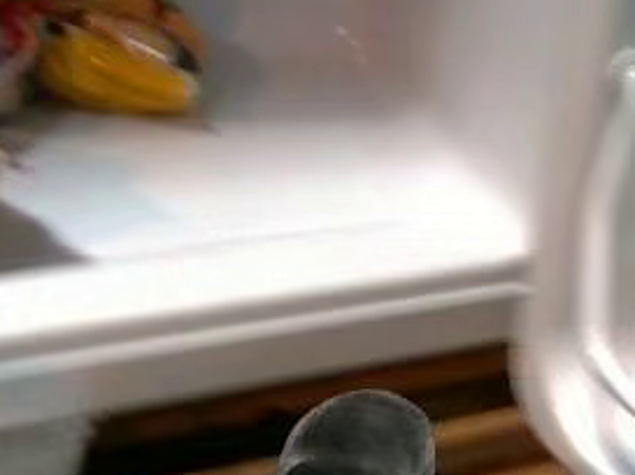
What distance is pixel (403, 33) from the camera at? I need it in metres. About 0.403 metres.
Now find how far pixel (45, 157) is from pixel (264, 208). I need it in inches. Best guess: 3.2 inches.
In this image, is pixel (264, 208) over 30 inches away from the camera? no
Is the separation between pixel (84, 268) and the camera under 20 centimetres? no
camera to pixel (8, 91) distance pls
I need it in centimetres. The depth is 35.4 centimetres.
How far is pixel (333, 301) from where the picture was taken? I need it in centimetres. Maybe 29.3 centimetres.
